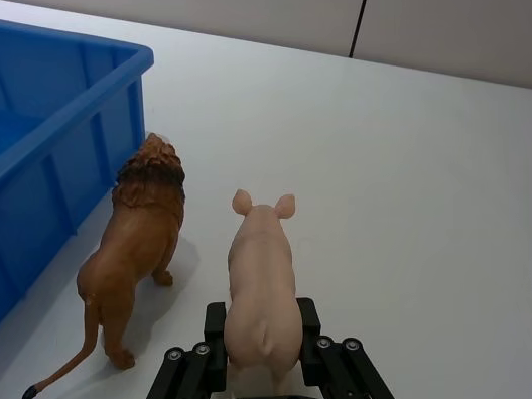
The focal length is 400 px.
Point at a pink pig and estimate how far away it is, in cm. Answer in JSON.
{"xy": [260, 264], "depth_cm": 16.2}
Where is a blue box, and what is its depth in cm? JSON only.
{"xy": [30, 162], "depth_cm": 17.2}
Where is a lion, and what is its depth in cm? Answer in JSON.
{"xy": [140, 242], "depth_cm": 16.5}
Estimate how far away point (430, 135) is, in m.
0.364
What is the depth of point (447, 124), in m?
0.384
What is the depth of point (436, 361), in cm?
19.7
